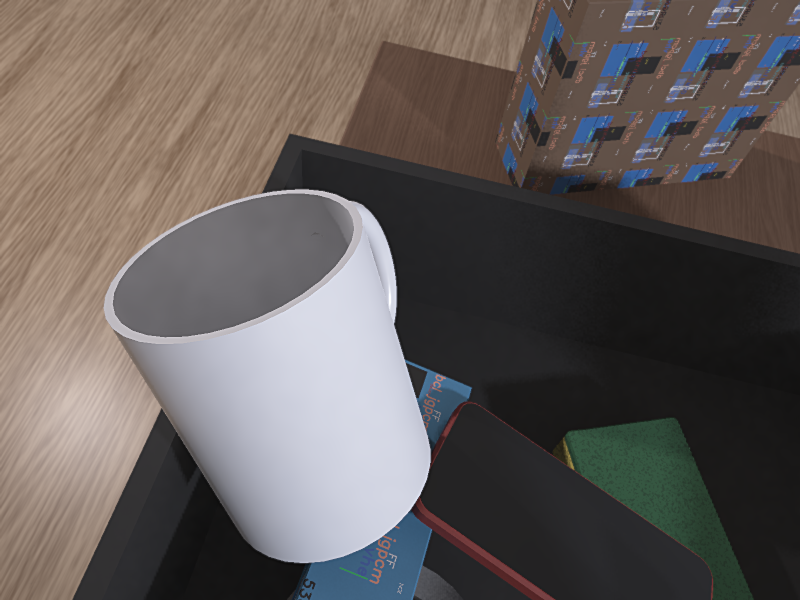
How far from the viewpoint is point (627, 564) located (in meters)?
0.292

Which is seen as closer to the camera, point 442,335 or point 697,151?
point 442,335

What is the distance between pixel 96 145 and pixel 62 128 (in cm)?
9.3

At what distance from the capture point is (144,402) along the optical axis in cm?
111.5

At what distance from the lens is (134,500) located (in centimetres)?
24.7

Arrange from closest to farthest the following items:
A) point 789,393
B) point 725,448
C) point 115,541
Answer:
point 115,541 < point 725,448 < point 789,393

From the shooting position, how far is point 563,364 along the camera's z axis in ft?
1.424

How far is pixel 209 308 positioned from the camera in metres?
0.270

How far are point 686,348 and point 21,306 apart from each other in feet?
3.800

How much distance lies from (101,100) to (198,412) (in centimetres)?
151.0

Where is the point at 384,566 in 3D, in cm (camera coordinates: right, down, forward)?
(-0.6, 10.9, 27.1)

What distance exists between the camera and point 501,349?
1.429ft

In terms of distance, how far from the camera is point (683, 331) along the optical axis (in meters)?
0.411

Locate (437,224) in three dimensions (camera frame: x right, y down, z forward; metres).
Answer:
(0.022, -0.044, 0.380)

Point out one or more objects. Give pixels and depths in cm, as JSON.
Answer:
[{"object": "phone", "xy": [546, 520], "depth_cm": 29.0}]

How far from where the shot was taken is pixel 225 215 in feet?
0.847

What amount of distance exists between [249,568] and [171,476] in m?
0.104

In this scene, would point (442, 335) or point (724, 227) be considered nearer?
point (442, 335)
